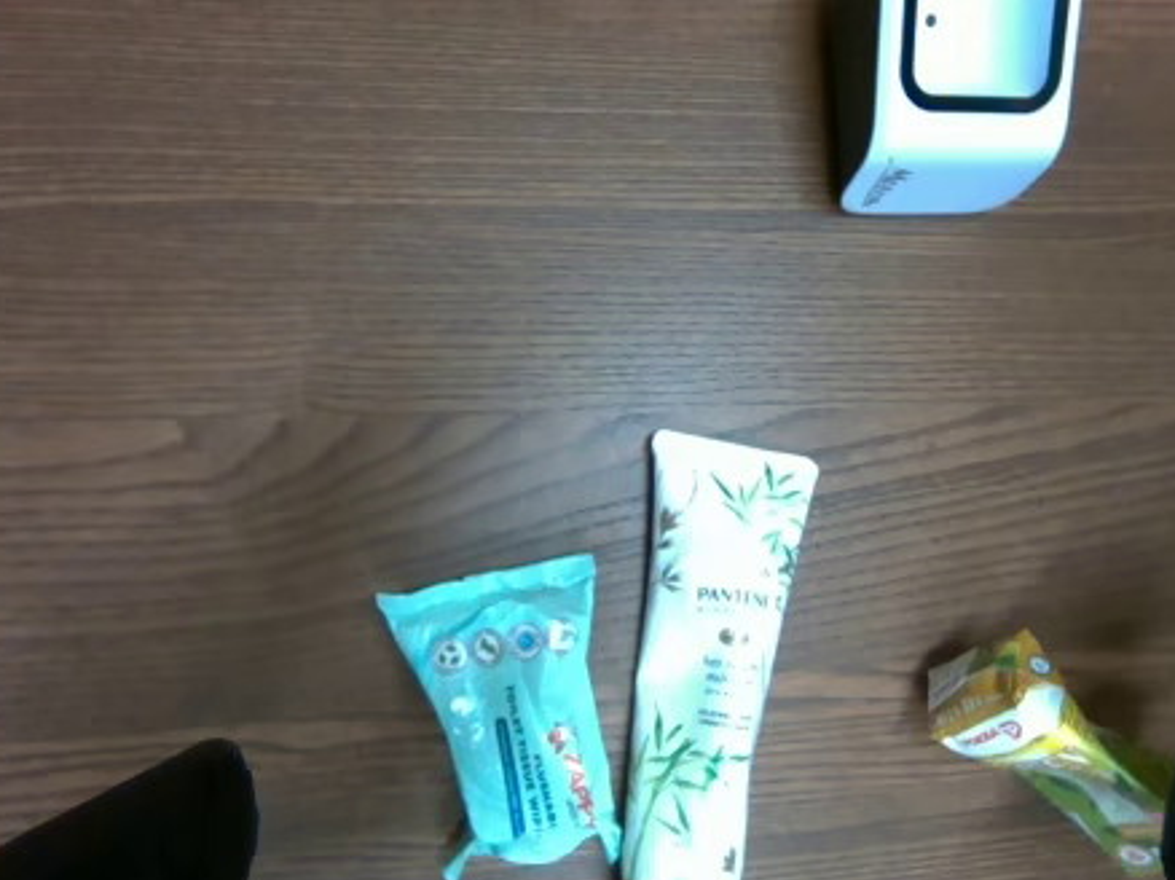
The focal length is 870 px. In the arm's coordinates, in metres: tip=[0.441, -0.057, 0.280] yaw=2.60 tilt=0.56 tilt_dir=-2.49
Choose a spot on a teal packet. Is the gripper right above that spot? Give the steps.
Teal packet: at (492, 629)
Spot straight below the gripper: (542, 602)
Gap right in the image ≈ -0.020 m
Gap up in the image ≈ -0.010 m
Image right, in the arm's axes = (cos(yaw), sin(yaw)) = (cos(2.60), sin(2.60)) = (-0.857, 0.516)
Image up, in the arm's axes = (-sin(yaw), cos(yaw)) = (-0.516, -0.857)
Move = gap right × image right + gap up × image up = -0.020 × (-0.857, 0.516) + (-0.010) × (-0.516, -0.857) = (0.022, -0.002) m
Target = tip + move = (0.441, -0.057) + (0.022, -0.002) = (0.463, -0.059) m
Length of the move = √(0.022² + (-0.002)²) = 0.022 m
Lined up (within 0.02 m)? 0.022 ≥ 0.02, so no
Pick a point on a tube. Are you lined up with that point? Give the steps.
Tube: at (731, 489)
Spot straight below the gripper: (542, 602)
Gap right in the image ≈ 0.078 m
Gap up in the image ≈ 0.048 m
Image right, in the arm's axes = (cos(yaw), sin(yaw)) = (cos(2.60), sin(2.60)) = (-0.857, 0.516)
Image up, in the arm's axes = (-sin(yaw), cos(yaw)) = (-0.516, -0.857)
Move = gap right × image right + gap up × image up = 0.078 × (-0.857, 0.516) + 0.048 × (-0.516, -0.857) = (-0.092, -0.001) m
Target = tip + move = (0.441, -0.057) + (-0.092, -0.001) = (0.349, -0.058) m
Length of the move = √((-0.092)² + (-0.001)²) = 0.092 m
Lined up (within 0.02 m)? 0.092 ≥ 0.02, so no
